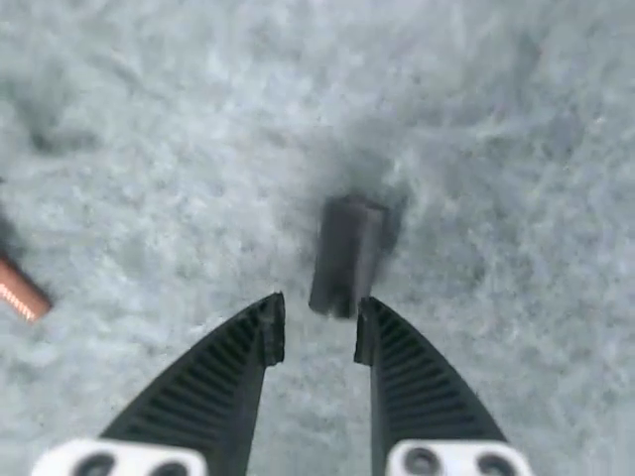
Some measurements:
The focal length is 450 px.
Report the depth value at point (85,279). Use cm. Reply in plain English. Estimated at 14.6 cm.
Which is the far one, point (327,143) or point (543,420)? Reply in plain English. The farther one is point (543,420).
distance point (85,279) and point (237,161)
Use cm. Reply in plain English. Best guess: 6.4 cm.
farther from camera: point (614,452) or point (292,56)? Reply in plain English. Point (614,452), by depth.
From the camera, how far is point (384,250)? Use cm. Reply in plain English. 14.5 cm from the camera.
